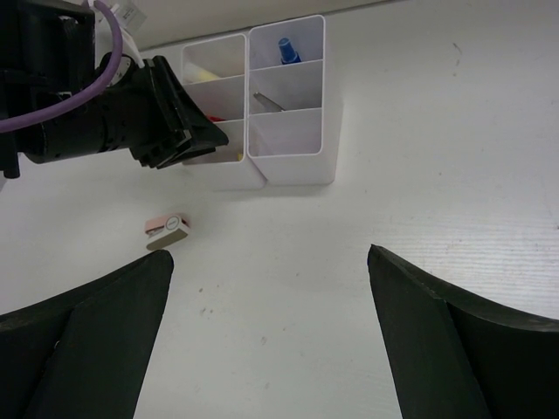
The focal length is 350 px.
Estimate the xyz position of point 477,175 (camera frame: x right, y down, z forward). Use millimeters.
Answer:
(222, -42, 387)

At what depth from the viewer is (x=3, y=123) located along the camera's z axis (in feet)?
0.73

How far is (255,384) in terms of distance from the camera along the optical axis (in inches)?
14.50

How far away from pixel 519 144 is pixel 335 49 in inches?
12.02

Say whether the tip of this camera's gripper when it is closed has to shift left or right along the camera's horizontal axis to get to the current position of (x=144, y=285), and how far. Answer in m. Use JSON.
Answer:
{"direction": "left", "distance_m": 0.042}

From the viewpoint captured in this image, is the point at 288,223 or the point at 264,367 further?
the point at 288,223

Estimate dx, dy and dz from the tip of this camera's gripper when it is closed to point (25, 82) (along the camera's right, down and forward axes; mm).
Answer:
(-172, -109, 87)

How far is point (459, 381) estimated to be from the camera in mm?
73

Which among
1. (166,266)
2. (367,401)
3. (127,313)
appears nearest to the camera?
(127,313)

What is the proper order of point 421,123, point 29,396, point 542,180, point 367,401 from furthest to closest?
point 421,123, point 542,180, point 367,401, point 29,396

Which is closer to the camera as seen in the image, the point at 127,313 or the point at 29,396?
the point at 29,396

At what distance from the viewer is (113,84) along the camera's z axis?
0.34 m

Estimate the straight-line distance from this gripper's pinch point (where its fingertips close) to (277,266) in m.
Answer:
0.27

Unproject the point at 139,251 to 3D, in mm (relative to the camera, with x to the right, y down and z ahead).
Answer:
(-207, 58, 501)

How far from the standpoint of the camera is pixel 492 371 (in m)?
0.06

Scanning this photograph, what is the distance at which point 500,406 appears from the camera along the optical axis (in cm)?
6.4

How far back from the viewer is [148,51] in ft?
2.45

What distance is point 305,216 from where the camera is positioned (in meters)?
0.44

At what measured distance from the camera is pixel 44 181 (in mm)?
656

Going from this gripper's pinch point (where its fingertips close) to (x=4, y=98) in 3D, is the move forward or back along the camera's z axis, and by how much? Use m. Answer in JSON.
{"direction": "forward", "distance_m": 0.081}

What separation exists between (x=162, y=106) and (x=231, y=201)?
18.3cm

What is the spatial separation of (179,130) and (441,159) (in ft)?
0.98

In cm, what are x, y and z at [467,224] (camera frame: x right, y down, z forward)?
(20.0, 1.4, 36.8)

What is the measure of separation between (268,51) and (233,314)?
0.33 metres

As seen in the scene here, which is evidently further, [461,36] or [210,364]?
[461,36]

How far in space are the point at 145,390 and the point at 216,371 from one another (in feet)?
0.31

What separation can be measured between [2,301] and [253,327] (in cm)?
44.8
